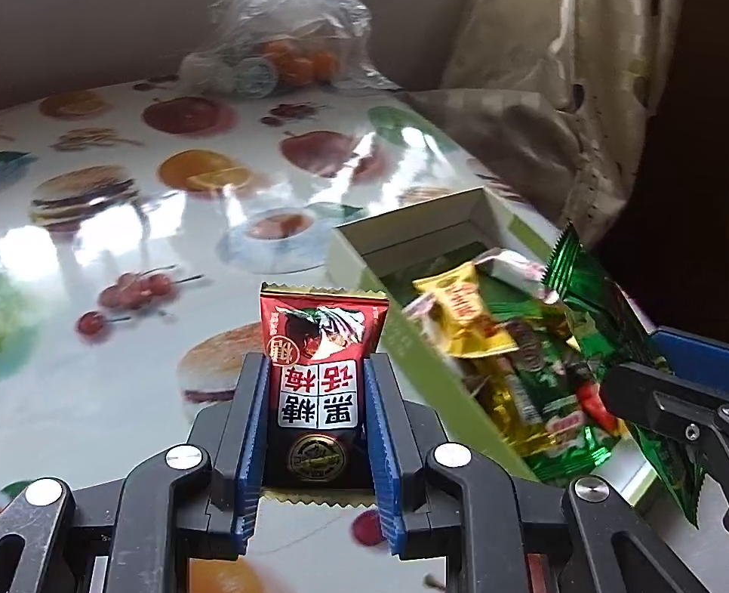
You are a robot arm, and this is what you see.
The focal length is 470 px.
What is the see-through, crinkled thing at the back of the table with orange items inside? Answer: It is a clear plastic bag.
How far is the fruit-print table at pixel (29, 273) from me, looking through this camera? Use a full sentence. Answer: In camera coordinates, the fruit-print table at pixel (29, 273) has a depth of 252 mm.
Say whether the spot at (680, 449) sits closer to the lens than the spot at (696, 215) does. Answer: yep
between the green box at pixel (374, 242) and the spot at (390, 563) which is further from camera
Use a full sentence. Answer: When the green box at pixel (374, 242) and the spot at (390, 563) are compared by camera distance, the farther is the green box at pixel (374, 242).
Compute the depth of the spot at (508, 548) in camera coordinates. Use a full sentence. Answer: The spot at (508, 548) lies at roughly 61 mm from the camera.
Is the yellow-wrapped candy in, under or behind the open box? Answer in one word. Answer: In
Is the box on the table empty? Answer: No, the box has wrapped snacks in it.
